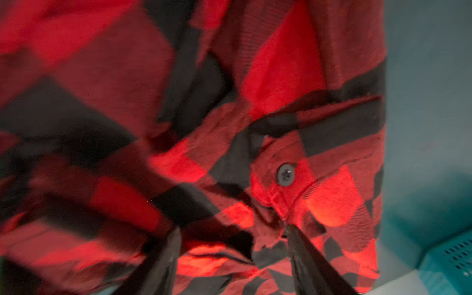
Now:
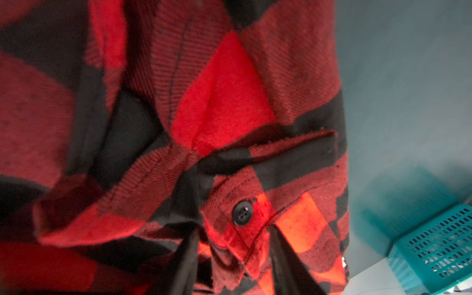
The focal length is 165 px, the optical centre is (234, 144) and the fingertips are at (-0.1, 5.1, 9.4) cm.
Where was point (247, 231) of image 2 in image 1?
[288, 192]
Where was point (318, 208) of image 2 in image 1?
[355, 184]
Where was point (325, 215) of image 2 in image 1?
[362, 192]
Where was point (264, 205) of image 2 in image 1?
[305, 171]
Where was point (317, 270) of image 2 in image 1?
[349, 249]
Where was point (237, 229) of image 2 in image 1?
[280, 188]
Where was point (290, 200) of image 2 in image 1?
[330, 169]
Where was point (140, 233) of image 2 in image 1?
[200, 185]
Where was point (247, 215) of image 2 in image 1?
[289, 178]
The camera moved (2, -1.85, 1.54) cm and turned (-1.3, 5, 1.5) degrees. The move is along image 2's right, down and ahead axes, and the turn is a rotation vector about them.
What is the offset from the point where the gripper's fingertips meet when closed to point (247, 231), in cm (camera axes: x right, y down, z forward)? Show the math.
In image 1: (288, 192)
Lens distortion: small
Corrected for the turn = (288, 192) rotated by (1.3, -5, -1.5) degrees = (273, 186)
Parallax in y = 186 - 231 = -45 px
Pixels from centre = 186 - 144 = 42 px
Depth = (focal length * move down - pixels from centre * move ahead) / parallax = (165 * (-1.85) - 42 * 1.54) / (-45) = (-305.25 - 64.68) / (-45) = -369.93 / (-45) = 8.2 cm
Right of the camera ~ 0.6 cm
Down from the camera ~ 4.0 cm
From the fingertips = (right, down, depth) - fingertips = (0.6, 4.0, 8.2) - (-0.1, 5.1, 9.4) = (0.7, -1.1, -1.2) cm
Between the fingers? maybe
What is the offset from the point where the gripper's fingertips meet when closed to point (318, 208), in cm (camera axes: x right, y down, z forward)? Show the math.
In image 1: (355, 184)
Lens distortion: small
Corrected for the turn = (355, 184) rotated by (1.3, -5, -1.5) degrees = (335, 175)
Parallax in y = 175 - 208 = -33 px
Pixels from centre = 175 - 144 = 31 px
Depth = (focal length * move down - pixels from centre * move ahead) / parallax = (165 * (-1.85) - 31 * 1.54) / (-33) = (-305.25 - 47.74) / (-33) = -352.99 / (-33) = 10.7 cm
Right of the camera ~ 5.5 cm
Down from the camera ~ 3.9 cm
From the fingertips = (right, down, depth) - fingertips = (5.5, 3.9, 10.7) - (-0.1, 5.1, 9.4) = (5.6, -1.2, 1.3) cm
Between the fingers? no
